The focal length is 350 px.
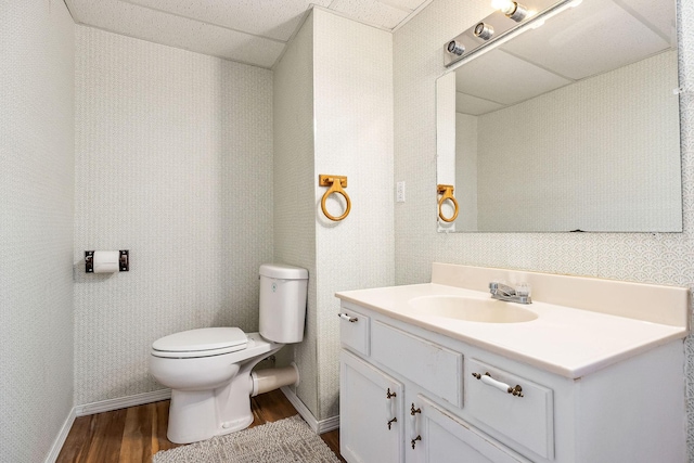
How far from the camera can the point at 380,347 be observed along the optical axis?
48.4 inches

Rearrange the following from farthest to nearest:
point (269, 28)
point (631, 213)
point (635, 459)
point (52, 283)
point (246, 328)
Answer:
1. point (246, 328)
2. point (269, 28)
3. point (52, 283)
4. point (631, 213)
5. point (635, 459)

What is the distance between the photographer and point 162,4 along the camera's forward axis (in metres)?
1.77

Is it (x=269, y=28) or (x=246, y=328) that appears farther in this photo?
(x=246, y=328)

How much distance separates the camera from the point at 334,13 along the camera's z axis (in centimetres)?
186

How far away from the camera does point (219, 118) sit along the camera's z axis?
7.65 feet

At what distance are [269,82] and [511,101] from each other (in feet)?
5.58

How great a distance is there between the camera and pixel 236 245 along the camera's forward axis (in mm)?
2367

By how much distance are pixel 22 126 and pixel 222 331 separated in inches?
50.2

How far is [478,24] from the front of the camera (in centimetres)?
146

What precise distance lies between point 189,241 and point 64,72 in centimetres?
107

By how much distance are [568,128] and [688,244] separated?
19.5 inches

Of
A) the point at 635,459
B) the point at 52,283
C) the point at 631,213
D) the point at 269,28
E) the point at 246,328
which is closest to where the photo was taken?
the point at 635,459

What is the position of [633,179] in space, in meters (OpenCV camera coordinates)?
(0.85, -0.15, 1.04)

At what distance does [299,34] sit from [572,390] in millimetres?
2081

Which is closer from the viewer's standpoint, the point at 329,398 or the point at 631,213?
the point at 631,213

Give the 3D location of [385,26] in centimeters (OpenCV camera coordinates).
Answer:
(22, -116, 199)

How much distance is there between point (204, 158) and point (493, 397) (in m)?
2.12

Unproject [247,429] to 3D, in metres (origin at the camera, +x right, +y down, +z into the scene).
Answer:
(-0.52, 1.03, 1.83)

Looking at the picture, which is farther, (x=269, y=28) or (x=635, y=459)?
(x=269, y=28)

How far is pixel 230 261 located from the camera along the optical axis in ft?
7.70

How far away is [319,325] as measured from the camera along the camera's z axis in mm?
1831

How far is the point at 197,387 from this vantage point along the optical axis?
67.0 inches
